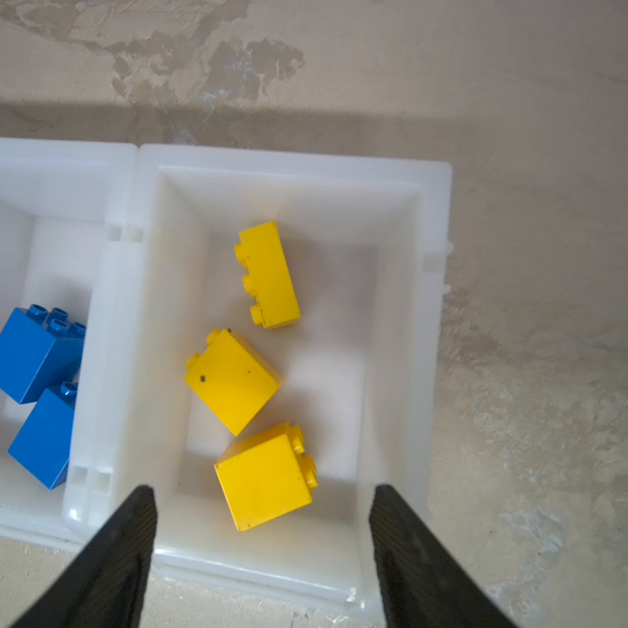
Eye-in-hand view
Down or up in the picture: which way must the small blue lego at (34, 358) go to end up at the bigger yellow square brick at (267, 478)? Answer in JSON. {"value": "down"}
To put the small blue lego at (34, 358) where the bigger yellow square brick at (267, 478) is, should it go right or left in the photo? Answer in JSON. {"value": "right"}
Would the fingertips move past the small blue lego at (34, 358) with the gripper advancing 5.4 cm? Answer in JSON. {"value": false}
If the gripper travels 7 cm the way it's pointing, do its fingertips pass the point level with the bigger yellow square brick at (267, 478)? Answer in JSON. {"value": true}
